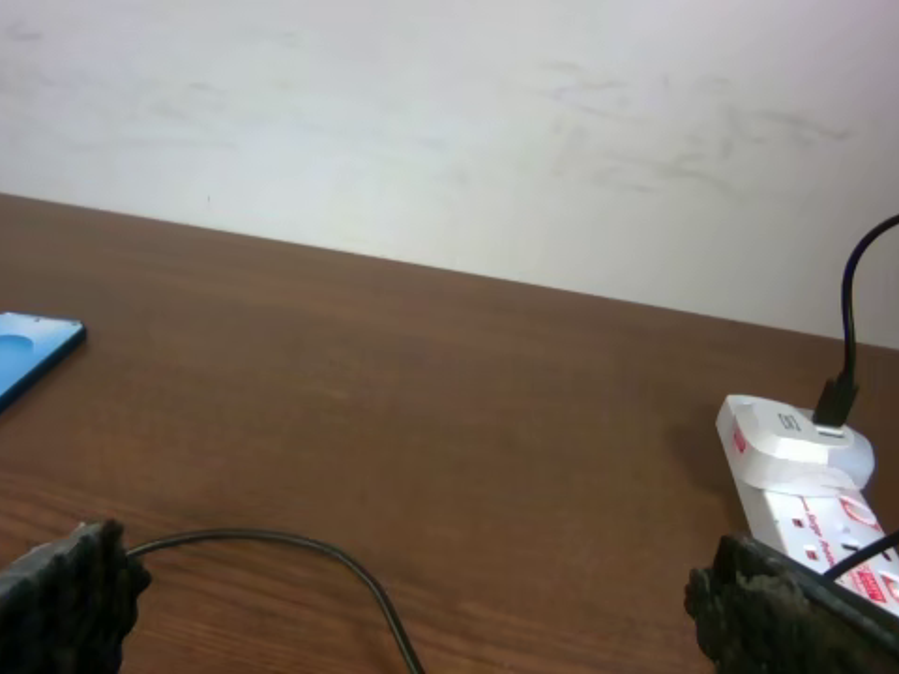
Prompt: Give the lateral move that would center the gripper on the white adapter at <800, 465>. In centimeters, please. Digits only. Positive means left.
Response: -20.3

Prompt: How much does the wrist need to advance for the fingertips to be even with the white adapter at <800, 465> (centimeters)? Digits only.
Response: 19.8

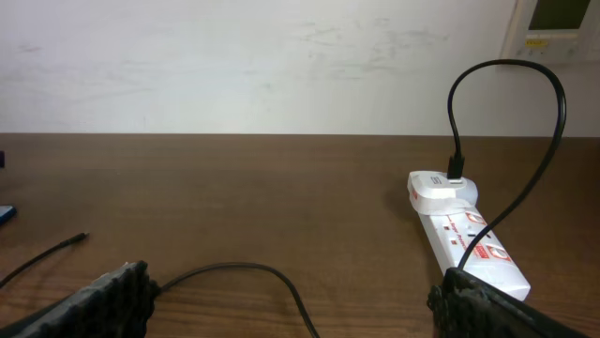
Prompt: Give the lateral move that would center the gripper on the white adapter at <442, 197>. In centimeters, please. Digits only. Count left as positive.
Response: -16.1

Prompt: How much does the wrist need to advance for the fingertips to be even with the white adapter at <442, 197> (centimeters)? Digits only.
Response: 22.3

